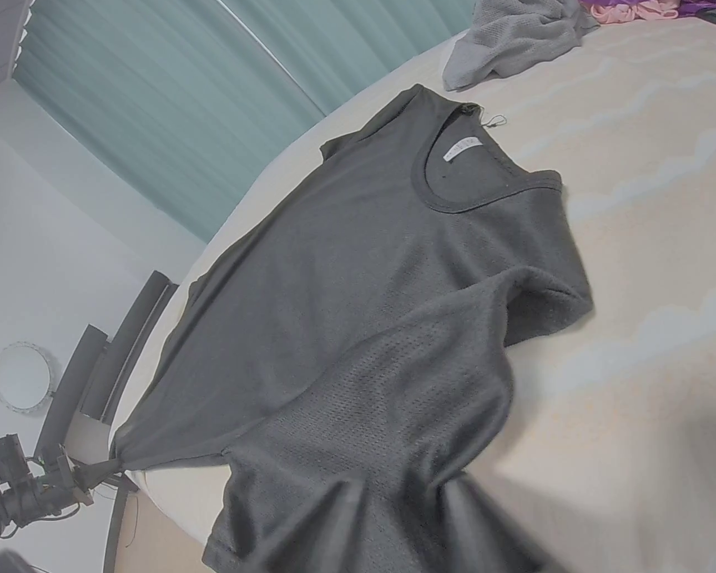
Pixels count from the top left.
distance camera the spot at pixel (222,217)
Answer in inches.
approximately 89.4 in
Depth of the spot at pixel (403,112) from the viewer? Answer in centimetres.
approximately 35.4 cm
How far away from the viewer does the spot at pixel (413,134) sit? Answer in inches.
approximately 11.3 in
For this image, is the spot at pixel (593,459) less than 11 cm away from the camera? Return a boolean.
true
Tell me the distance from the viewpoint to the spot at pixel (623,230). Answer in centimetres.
approximately 9.4 cm
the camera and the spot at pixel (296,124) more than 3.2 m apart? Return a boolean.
false
